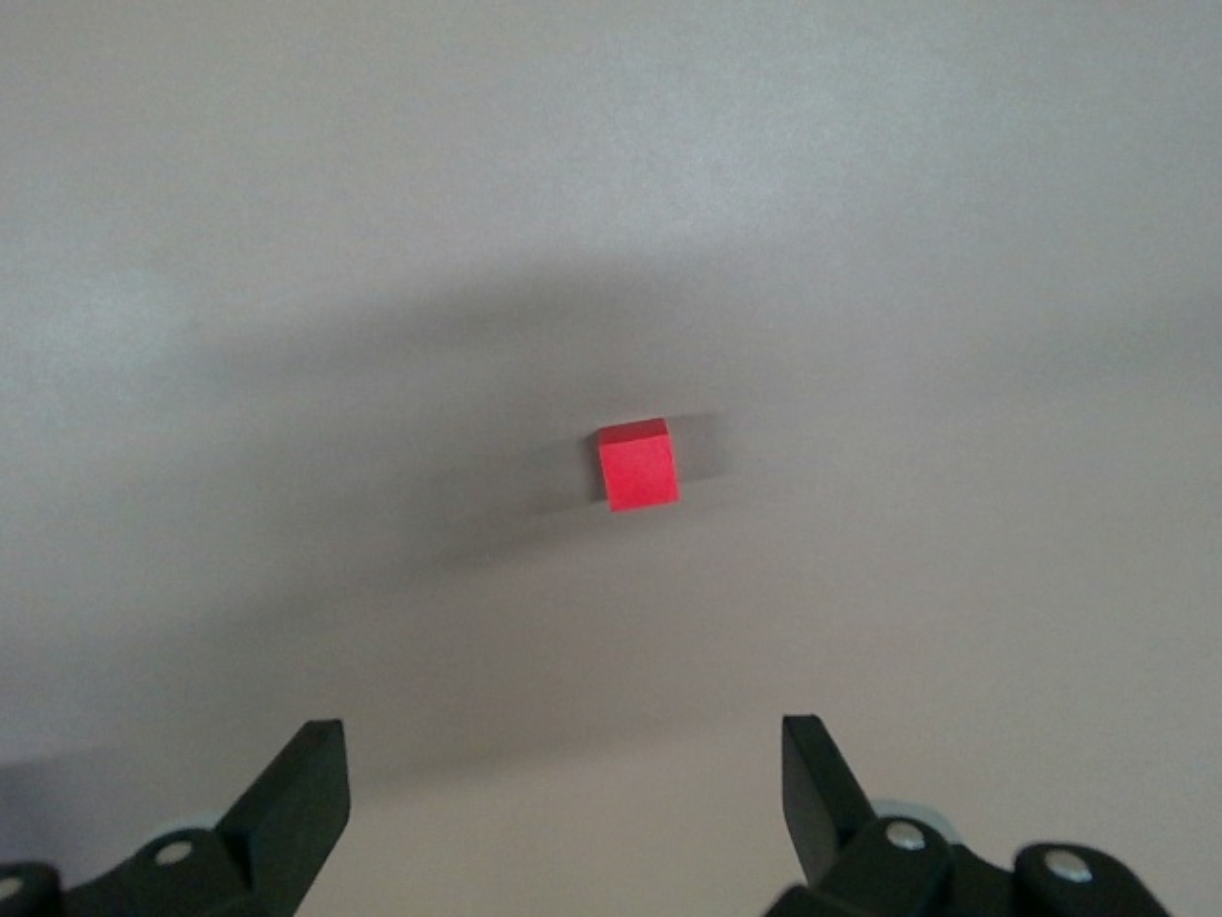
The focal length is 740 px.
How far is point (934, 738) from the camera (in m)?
0.448
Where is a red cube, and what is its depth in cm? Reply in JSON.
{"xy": [634, 449], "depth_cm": 36.2}
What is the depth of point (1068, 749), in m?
0.451
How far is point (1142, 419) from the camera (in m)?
0.390
